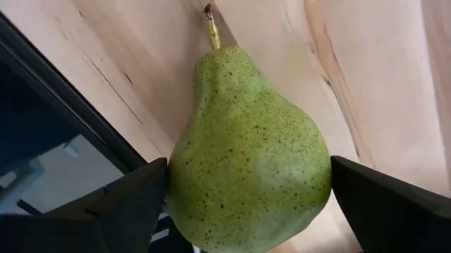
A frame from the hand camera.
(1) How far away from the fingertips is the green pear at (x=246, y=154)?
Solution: The distance from the fingertips to the green pear at (x=246, y=154) is 27 mm.
